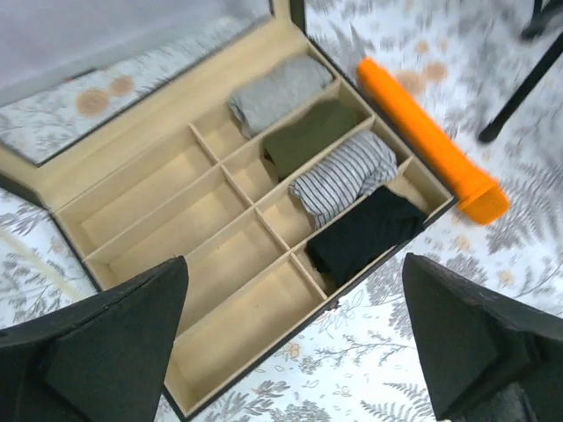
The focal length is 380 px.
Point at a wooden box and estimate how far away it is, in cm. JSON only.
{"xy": [163, 189], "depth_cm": 41.8}
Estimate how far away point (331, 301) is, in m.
0.358
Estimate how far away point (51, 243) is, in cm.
41.5
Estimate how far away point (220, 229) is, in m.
0.411
